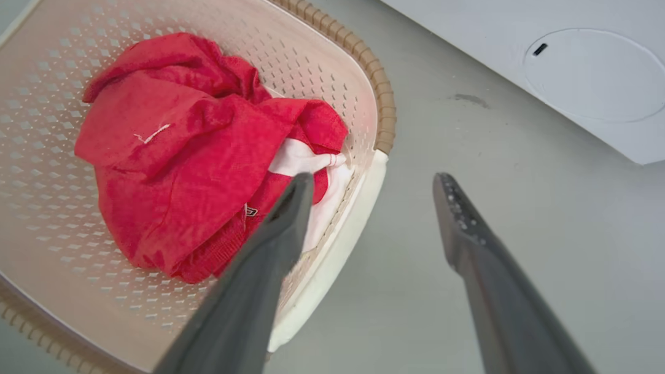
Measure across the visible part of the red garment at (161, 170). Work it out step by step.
True span ≈ 20.1 cm
Edge pixels: (107, 226), (257, 74)
Apparent span = √((257 - 107)² + (226 - 74)²) = 214 px
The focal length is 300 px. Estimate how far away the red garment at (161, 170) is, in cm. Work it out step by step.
Depth = focal length × true span / apparent span = 300 × 20.1 / 214 = 28.2 cm
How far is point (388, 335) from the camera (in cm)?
30.6
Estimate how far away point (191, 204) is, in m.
0.275
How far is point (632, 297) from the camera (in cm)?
31.7
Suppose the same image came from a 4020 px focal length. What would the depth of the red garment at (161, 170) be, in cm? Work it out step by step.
Depth = focal length × true span / apparent span = 4020 × 20.1 / 214 = 377.6 cm
